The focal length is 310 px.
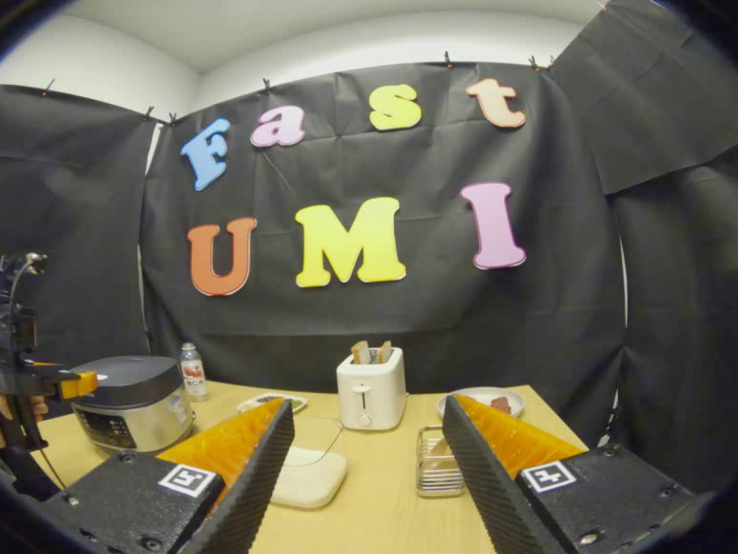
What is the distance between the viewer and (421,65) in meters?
1.012

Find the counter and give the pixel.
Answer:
(378, 523)

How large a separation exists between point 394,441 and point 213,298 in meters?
0.840

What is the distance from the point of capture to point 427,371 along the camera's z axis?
0.885m

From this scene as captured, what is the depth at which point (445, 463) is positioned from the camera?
322 mm

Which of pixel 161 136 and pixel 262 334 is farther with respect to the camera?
pixel 161 136

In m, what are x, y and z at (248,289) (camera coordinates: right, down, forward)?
(-0.412, 0.049, 0.994)

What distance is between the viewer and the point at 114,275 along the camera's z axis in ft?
3.004

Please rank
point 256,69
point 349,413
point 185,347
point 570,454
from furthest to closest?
point 256,69 > point 185,347 > point 349,413 > point 570,454

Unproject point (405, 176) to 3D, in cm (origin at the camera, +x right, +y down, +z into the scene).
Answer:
(12.6, -38.7, 98.8)

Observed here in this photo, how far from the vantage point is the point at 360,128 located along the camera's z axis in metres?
1.020

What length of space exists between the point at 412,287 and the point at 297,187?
0.568 metres

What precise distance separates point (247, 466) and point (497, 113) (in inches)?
50.75

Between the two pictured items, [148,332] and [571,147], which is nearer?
[571,147]

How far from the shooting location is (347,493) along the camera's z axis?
341mm

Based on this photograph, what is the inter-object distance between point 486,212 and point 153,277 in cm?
130.8

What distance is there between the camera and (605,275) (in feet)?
2.628

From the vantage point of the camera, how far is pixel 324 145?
1.035 meters
